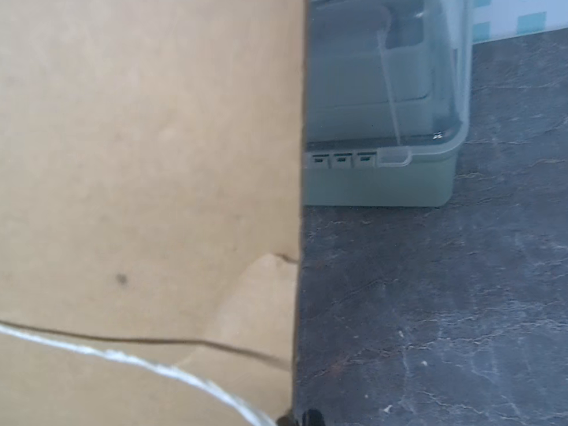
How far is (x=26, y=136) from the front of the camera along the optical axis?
0.224ft

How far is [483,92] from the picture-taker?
441 mm

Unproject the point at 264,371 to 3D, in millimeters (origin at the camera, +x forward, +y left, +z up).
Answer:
(84, 4, -32)

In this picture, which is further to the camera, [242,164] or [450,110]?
[450,110]

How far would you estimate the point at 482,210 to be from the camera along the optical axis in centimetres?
37.5

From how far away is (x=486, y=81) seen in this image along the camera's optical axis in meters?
0.45

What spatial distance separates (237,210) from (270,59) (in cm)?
2.4

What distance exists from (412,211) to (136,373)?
14.00 inches

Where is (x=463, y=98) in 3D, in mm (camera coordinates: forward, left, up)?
(288, -135, 79)

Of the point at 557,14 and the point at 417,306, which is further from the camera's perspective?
the point at 557,14

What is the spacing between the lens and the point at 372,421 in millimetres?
322

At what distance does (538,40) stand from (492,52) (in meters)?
0.05

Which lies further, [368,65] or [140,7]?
[368,65]

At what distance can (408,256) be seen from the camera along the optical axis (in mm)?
381

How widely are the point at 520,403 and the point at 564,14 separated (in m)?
0.42

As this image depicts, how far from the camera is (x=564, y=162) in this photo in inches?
14.43

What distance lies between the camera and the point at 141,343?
8.7 cm
